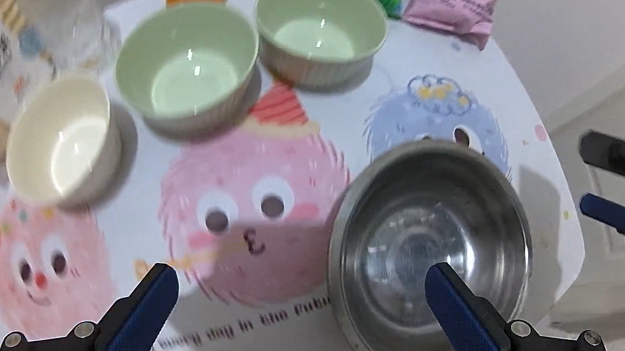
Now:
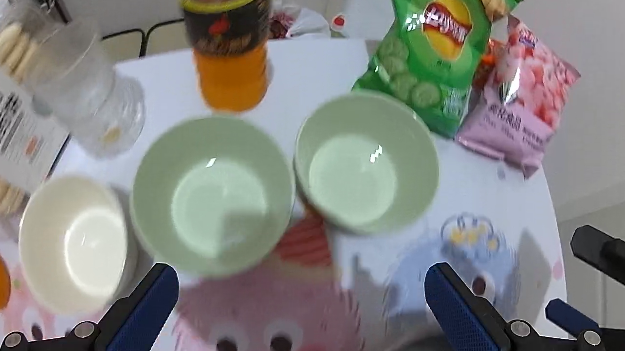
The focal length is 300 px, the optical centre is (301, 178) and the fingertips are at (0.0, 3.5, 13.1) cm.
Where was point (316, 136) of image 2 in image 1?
[272, 15]
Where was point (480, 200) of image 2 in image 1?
[440, 65]
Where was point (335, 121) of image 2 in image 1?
[287, 3]
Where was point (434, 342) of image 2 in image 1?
[431, 183]
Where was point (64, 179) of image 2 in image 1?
[52, 87]
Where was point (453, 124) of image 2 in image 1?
[394, 2]
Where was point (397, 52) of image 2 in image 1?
out of view
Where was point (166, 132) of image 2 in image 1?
[140, 26]
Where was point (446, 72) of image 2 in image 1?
out of view
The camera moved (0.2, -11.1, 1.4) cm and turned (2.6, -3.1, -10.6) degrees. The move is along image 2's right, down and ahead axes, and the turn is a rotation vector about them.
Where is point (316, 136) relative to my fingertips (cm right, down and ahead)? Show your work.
Match in image 1: (272, 15)
Lens distortion: too large to triangulate
Depth ≈ 25.4 cm
Right of the camera = (x − centre x) × depth ÷ focal length = (316 − 301) × 25.4 ÷ 300 = 1.3 cm
Down from the camera = (y − centre y) × depth ÷ focal length = (136 − 178) × 25.4 ÷ 300 = -3.6 cm
From the fingertips = (right, down, depth) − fingertips = (1.3, -3.6, 25.4) − (0.0, 3.5, 13.1) = (1.3, -7.1, 12.3) cm
Between the fingers? no
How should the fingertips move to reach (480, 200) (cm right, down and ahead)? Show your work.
Match in image 1: (440, 65)
Lens distortion: too large to triangulate
Depth ≈ 29.2 cm
Right of the camera ≈ 20.0 cm
Down from the camera ≈ 2.5 cm
From the fingertips = (right, down, depth) − fingertips = (20.0, 2.5, 29.2) − (0.0, 3.5, 13.1) = (20.0, -1.0, 16.1) cm
Between the fingers? no
